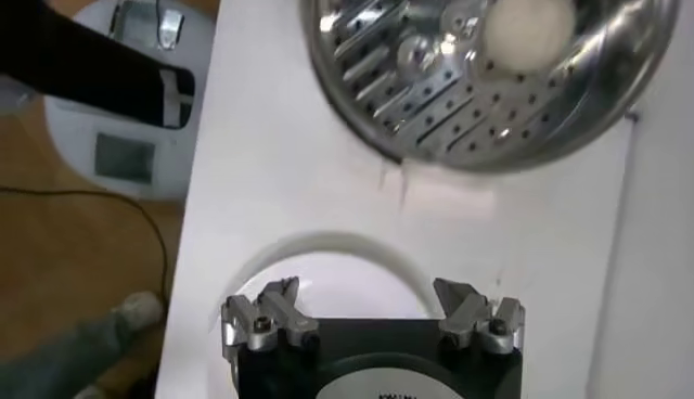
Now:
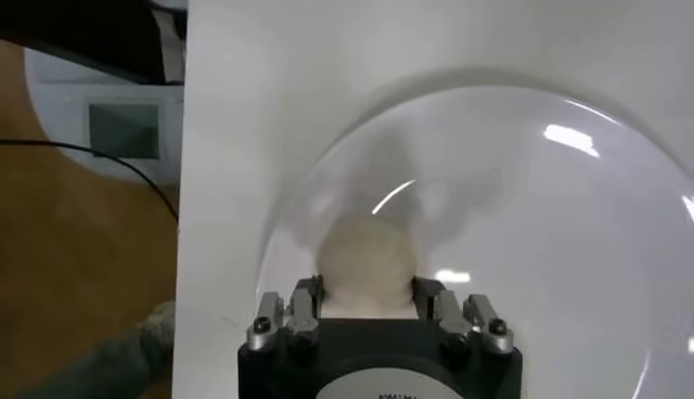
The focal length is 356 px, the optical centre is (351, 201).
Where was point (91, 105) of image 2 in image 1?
[100, 134]
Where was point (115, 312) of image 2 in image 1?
[93, 295]
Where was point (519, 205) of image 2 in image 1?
[353, 309]
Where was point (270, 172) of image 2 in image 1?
[226, 271]
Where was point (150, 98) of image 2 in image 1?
[149, 137]
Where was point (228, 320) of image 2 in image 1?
[192, 347]
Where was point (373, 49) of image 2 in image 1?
[290, 213]
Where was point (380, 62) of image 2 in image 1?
[293, 221]
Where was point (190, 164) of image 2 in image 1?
[181, 260]
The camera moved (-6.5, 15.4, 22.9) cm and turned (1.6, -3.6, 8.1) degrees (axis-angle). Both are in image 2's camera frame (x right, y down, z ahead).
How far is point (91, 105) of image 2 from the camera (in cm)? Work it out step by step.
Match in image 1: (100, 134)
Lens distortion: small
Without the rotation = (100, 134) rotated by (-1.6, 3.6, -8.1) degrees = (127, 180)
Shift in y = 180 - 105 = 75 px
Pixels from centre = 180 - 201 = -21 px
Depth = (focal length * move down - pixels from centre * move ahead) / shift = (356 * 15.4 - (-21) * 22.9) / 75 = (5482.4 - (-480.9)) / 75 = 5963.3 / 75 = 79.5 cm
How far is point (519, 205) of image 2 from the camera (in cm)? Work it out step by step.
Match in image 1: (353, 309)
Lens distortion: small
Without the rotation = (353, 309) rotated by (-1.6, 3.6, -8.1) degrees = (392, 317)
Shift in x = 392 - 519 = -127 px
Pixels from centre = 392 - 351 = 41 px
Depth = (focal length * move right - pixels from centre * move ahead) / shift = (356 * (-6.5) - 41 * 22.9) / (-127) = (-2314 - 938.9) / (-127) = -3252.9 / (-127) = 25.6 cm
